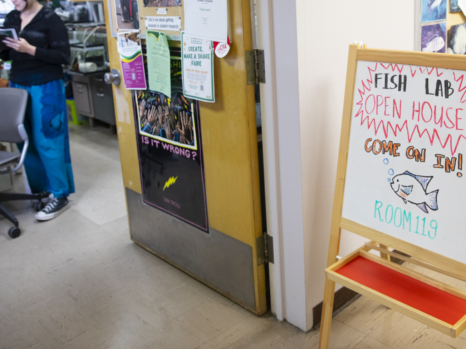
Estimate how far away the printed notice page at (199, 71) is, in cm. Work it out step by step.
Opposite edges: (197, 38), (199, 100)
Real size: about 25.3 cm
Size in pixels = sqrt((199 - 197)^2 + (100 - 38)^2) = 62 px
Focal length: about 480 px
Distance = focal length * real size / size in pixels = 480 * 25.3 / 62 = 195.9 cm
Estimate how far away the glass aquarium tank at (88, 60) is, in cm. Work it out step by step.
Opposite edges: (68, 65), (108, 64)
Real size: about 38.9 cm
Size in pixels = sqrt((108 - 68)^2 + (65 - 64)^2) = 40 px
Distance = focal length * real size / size in pixels = 480 * 38.9 / 40 = 466.8 cm
